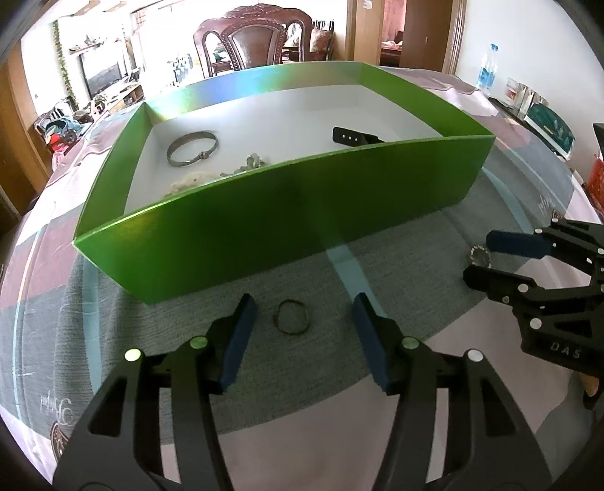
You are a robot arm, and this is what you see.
depth of point 223,222 (m) = 0.10
depth of point 202,96 (m) = 0.21
depth of point 421,124 (m) = 0.20
depth of point 163,309 (m) = 0.12
depth of point 466,286 (m) = 0.13
depth of point 318,201 (m) = 0.11
depth to point 373,50 (m) = 1.51
point 421,124 to point 202,96 dist (m) = 0.24
